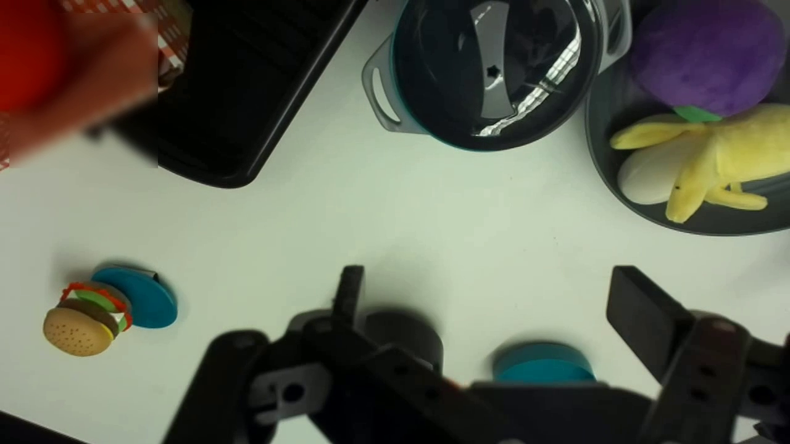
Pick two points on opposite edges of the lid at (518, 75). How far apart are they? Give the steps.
Real size ≈ 11.2 cm
Edges: (394, 75), (595, 75)
Size in pixels = 595 − 394 = 201 px
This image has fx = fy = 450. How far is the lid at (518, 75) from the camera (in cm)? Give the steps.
Depth = focal length × real size / size in pixels = 450 × 11.2 / 201 = 25.1 cm
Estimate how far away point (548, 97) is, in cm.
25.6
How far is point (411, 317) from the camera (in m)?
0.491
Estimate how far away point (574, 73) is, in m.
0.248
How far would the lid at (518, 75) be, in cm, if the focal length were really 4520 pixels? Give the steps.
Depth = focal length × real size / size in pixels = 4520 × 11.2 / 201 = 251.9 cm
